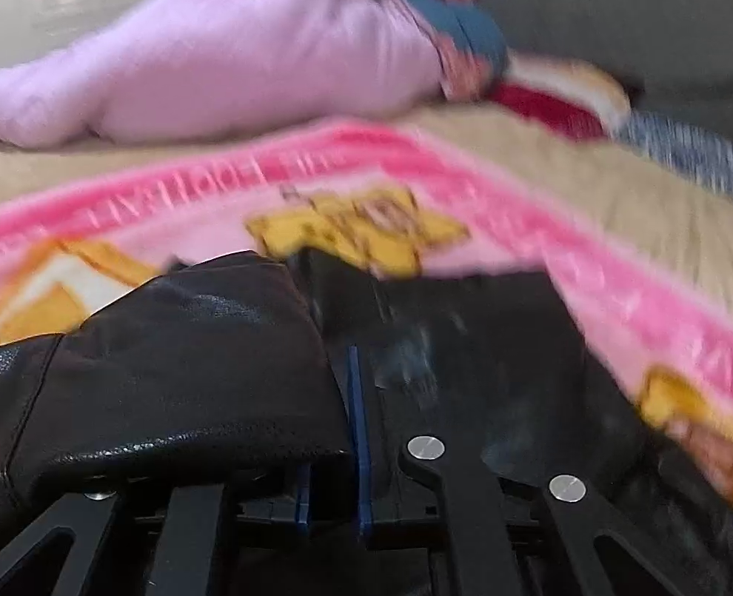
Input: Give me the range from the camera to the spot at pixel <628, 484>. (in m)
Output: 0.236 m
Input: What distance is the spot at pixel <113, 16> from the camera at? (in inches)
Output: 72.2 in
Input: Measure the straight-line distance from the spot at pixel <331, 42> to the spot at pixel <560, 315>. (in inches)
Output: 24.3 in
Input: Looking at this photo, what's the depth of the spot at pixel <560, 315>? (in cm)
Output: 32.6 cm
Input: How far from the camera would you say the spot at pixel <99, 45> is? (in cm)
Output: 61.9 cm
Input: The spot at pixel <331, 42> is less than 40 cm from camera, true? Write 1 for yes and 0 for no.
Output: 0
